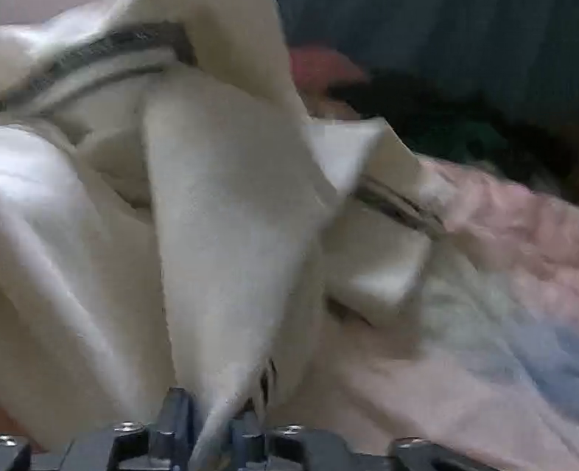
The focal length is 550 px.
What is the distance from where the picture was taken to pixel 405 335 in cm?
28.1

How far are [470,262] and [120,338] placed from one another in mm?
287

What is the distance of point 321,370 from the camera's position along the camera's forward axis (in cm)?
23.3

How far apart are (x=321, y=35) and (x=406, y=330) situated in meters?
1.37

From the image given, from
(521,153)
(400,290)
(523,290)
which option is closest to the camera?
(400,290)

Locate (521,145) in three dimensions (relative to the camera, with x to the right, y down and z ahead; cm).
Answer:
(57.4, -22.4, 126.7)

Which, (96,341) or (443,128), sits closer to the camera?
(96,341)

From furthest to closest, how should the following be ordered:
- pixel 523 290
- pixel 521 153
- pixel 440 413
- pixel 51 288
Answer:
pixel 521 153 → pixel 523 290 → pixel 440 413 → pixel 51 288

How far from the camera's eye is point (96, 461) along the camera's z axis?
8.3 centimetres

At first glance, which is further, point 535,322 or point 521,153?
point 521,153

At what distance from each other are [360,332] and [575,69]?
1.72 metres

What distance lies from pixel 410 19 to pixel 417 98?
0.37m

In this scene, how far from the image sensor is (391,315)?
0.916 ft

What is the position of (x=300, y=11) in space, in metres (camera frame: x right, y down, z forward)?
(0.047, -0.626, 1.470)

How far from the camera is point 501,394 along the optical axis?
0.26m

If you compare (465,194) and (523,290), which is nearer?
(523,290)

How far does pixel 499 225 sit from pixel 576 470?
0.827 feet

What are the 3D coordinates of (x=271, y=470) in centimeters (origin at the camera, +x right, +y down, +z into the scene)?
(-0.2, 4.3, 9.5)

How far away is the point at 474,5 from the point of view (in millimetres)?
1497

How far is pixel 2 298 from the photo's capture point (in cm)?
14.3

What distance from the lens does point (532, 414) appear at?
0.839 feet

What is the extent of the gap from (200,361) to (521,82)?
1.72 metres

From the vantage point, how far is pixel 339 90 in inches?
50.74
